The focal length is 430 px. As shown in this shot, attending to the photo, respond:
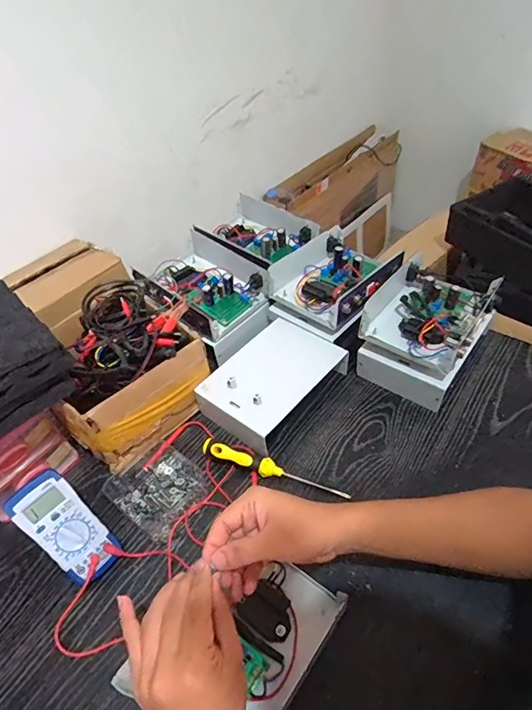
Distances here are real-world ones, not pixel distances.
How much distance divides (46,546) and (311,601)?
31.7 cm

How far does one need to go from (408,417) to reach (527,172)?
1.455 m

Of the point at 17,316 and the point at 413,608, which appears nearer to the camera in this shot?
the point at 413,608

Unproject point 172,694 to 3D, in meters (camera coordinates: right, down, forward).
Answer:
(-0.066, 0.239, 0.285)

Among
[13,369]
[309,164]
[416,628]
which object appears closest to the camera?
[416,628]

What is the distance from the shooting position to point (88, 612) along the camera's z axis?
49.4 cm

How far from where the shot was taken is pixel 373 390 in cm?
68.7

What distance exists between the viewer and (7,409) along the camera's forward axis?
502 mm

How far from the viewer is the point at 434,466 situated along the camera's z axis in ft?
1.936

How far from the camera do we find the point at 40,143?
133.2cm

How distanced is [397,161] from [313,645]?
215.8 cm

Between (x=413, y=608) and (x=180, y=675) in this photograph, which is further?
(x=413, y=608)

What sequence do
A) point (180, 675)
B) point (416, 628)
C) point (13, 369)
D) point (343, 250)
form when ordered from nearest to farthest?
point (180, 675) < point (416, 628) < point (13, 369) < point (343, 250)

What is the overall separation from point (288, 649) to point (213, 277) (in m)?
0.577

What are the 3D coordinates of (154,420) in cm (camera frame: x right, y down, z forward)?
(-16.3, 9.7, 62.0)

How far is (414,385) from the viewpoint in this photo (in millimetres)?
644

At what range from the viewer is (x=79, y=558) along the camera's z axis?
502mm

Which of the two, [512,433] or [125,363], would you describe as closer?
[125,363]

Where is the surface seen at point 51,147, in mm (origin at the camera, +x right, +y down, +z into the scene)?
(-648, -623, 1345)

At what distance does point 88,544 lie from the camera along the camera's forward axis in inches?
20.05

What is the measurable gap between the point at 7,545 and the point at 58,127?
123.8 cm

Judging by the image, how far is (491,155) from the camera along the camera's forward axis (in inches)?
64.73

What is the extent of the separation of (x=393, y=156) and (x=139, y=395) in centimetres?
193.6
